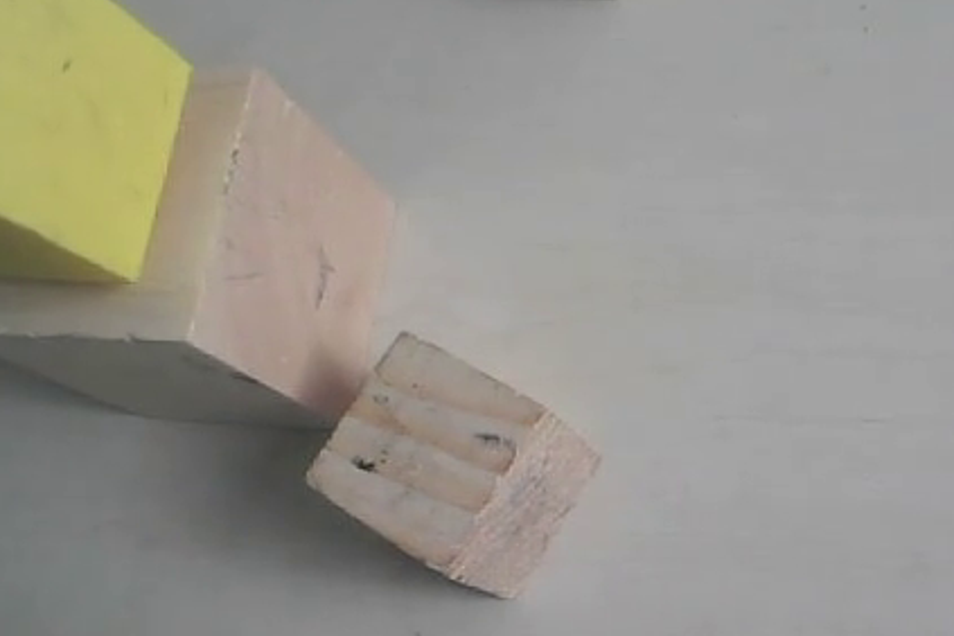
Prompt: When the yellow cube located at (50,95) and the big pale block located at (242,325) are slid together sideways, which edge of the yellow cube located at (50,95) makes contact, left or right?
Response: Right

Prompt: Does moving the big pale block located at (242,325) to the image centre require decreasing its x-coordinate?
Response: No

Prompt: If I push the yellow cube located at (50,95) from its left side, will it move away from the centre or toward the centre of the photo?
Response: Toward the centre

Prompt: If you cropped rows off the bottom of the photo one at a time, which of the big pale block located at (242,325) or the yellow cube located at (50,95) would disappear first?
Response: The big pale block

